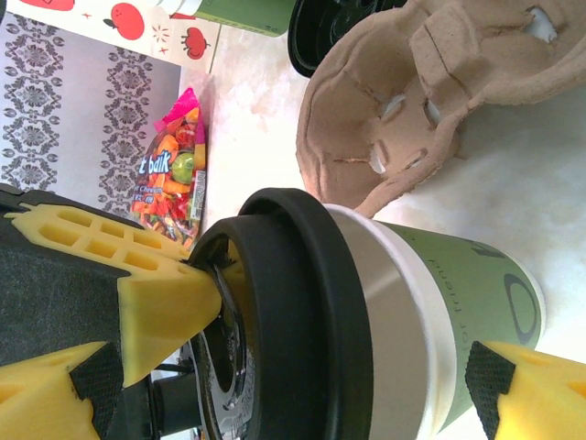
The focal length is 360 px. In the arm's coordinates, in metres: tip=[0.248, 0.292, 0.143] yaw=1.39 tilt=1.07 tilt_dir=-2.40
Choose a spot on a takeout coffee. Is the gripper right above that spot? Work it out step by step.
Takeout coffee: at (366, 331)
Going straight down, the gripper lands at: (526, 315)
Offset right in the image ~ 0.022 m (measured parallel to the ground, though from here the point appears left of the landing spot)
Offset up in the image ~ 0.011 m (measured parallel to the ground, though from here the point appears below the landing spot)
Image right, in the arm's axes = (cos(yaw), sin(yaw)) = (cos(1.39), sin(1.39)) = (0.180, 0.984)
Image up, in the arm's axes = (-sin(yaw), cos(yaw)) = (-0.984, 0.180)
Move = offset right * image right + offset up * image up = 0.022 * (0.180, 0.984) + 0.011 * (-0.984, 0.180) = (-0.007, 0.024) m
New position = tip + move = (0.248, 0.292) + (-0.007, 0.024) = (0.241, 0.316) m
Length of the move = sqrt((-0.007)**2 + 0.024**2) = 0.025 m
Lined up (within 0.02 m)? 0.025 >= 0.02, so no
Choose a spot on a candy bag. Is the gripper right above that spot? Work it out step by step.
Candy bag: at (175, 175)
Going straight down, the gripper lands at: (526, 315)
Offset right in the image ~ -0.394 m
Offset up in the image ~ 0.141 m
Image right, in the arm's axes = (cos(yaw), sin(yaw)) = (cos(1.39), sin(1.39)) = (0.180, 0.984)
Image up, in the arm's axes = (-sin(yaw), cos(yaw)) = (-0.984, 0.180)
Move = offset right * image right + offset up * image up = -0.394 * (0.180, 0.984) + 0.141 * (-0.984, 0.180) = (-0.210, -0.362) m
New position = tip + move = (0.248, 0.292) + (-0.210, -0.362) = (0.038, -0.070) m
Length of the move = sqrt((-0.210)**2 + (-0.362)**2) = 0.419 m
Lined up (within 0.02 m)? 0.419 >= 0.02, so no
